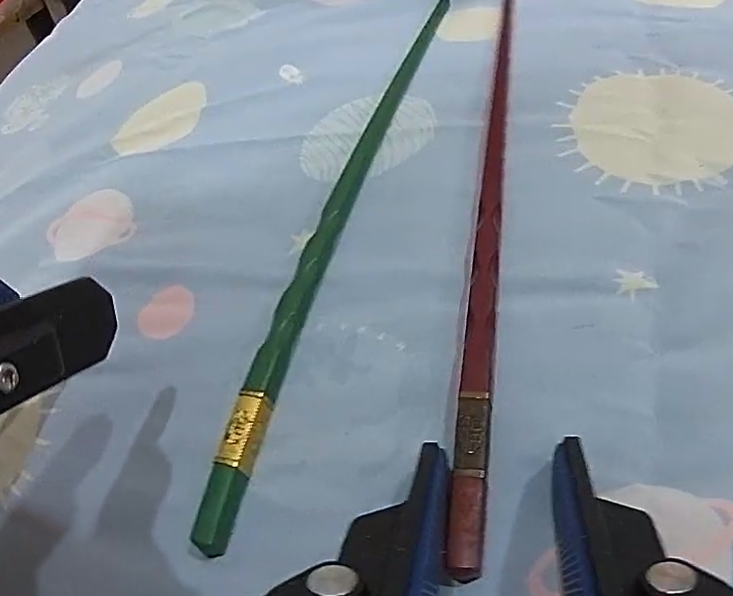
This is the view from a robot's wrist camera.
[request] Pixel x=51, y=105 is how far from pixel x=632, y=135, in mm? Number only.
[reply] 298
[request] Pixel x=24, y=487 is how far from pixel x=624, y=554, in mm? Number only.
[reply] 158
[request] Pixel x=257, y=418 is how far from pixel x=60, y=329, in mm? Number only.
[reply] 52
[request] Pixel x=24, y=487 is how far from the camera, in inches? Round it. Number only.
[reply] 6
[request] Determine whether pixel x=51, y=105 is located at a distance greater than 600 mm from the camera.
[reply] Nope.
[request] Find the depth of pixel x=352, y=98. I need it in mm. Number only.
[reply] 222
